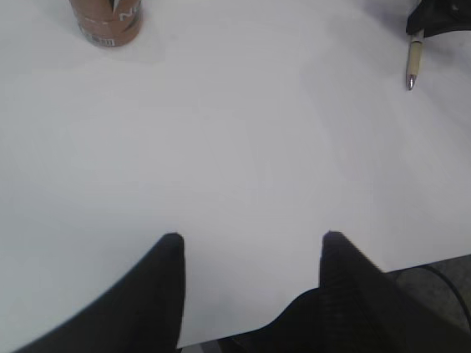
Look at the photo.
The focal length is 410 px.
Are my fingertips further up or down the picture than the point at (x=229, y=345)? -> up
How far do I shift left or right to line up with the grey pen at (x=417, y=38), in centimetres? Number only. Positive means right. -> 18.0
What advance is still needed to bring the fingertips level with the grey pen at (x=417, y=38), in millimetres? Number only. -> 363
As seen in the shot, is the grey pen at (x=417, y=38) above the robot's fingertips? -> yes
